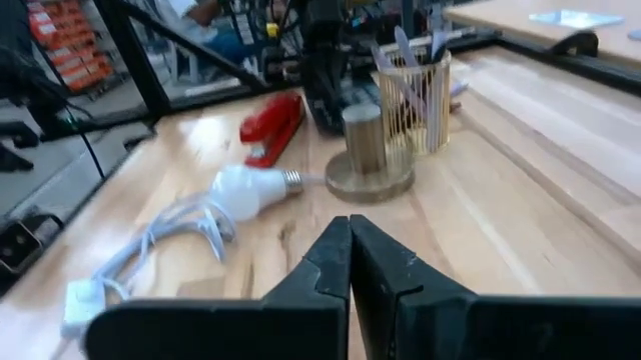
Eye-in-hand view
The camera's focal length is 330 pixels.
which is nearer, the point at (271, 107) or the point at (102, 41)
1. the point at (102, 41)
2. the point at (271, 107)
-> 2
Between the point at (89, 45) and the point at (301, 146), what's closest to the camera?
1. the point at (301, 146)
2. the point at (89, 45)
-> 1
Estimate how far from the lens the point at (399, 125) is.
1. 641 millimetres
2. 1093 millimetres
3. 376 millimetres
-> 3
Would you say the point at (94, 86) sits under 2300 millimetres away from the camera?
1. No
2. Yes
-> 1
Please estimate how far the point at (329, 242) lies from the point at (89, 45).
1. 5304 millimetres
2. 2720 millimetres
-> 1
